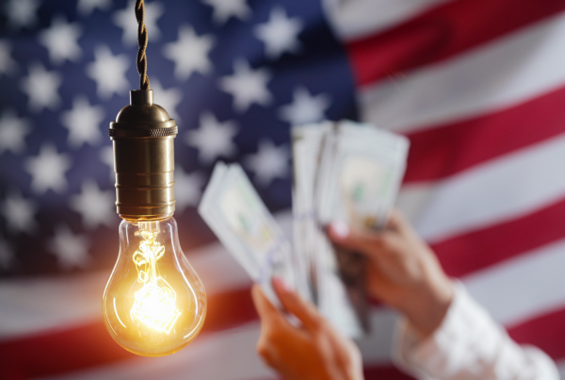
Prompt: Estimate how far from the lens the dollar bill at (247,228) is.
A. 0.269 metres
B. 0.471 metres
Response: B.

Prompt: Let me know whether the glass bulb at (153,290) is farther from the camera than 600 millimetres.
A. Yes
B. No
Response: B.

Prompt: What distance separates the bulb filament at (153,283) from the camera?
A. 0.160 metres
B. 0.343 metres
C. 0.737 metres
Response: B.

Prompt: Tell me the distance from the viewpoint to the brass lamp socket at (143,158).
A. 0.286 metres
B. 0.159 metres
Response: A.

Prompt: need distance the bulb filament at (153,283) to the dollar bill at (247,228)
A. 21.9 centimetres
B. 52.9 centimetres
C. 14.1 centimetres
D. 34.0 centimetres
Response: C.

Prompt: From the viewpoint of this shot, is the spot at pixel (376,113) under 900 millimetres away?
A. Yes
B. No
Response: A.

